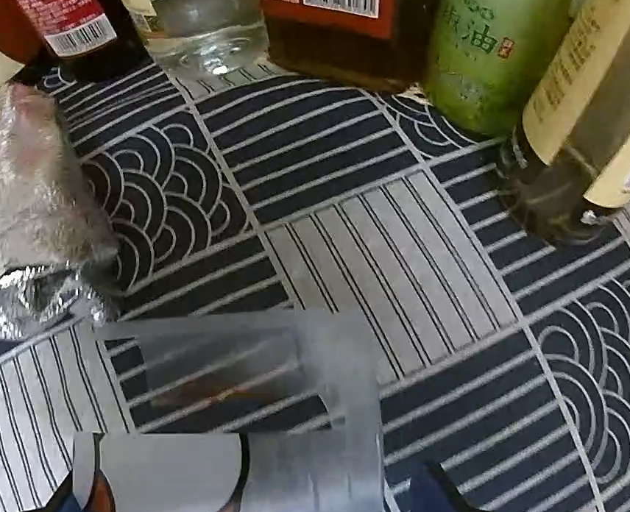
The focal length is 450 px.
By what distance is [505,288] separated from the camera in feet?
0.538

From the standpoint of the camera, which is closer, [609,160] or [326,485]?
[326,485]

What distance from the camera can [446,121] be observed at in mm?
197

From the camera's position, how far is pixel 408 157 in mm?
188

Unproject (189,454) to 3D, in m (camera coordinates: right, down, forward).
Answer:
(-0.026, 0.042, 0.087)

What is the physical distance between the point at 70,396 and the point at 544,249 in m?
0.198

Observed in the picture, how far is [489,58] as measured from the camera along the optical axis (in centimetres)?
15.3

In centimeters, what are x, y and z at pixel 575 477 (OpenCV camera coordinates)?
(10.0, 7.4, 13.3)

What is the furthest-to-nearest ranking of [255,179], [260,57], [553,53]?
1. [260,57]
2. [255,179]
3. [553,53]

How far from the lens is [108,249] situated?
14.4 cm

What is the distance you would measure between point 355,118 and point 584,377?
14.2 centimetres

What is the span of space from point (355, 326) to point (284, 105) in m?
0.107

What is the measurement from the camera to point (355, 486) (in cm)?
8.8

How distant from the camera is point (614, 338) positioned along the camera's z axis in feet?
0.508

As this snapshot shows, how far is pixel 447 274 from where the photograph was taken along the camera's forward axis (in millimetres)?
166

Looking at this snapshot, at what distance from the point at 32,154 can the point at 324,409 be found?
139 mm

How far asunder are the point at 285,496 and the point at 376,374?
2.81 inches

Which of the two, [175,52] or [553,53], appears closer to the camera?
[553,53]

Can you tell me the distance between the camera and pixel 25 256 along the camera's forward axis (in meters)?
0.119

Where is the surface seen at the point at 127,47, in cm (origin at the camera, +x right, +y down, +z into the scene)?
(-9.2, -11.6, 20.9)

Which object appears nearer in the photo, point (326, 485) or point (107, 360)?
point (326, 485)

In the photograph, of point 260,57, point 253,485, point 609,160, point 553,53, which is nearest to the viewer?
point 253,485

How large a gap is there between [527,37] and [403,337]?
0.396ft
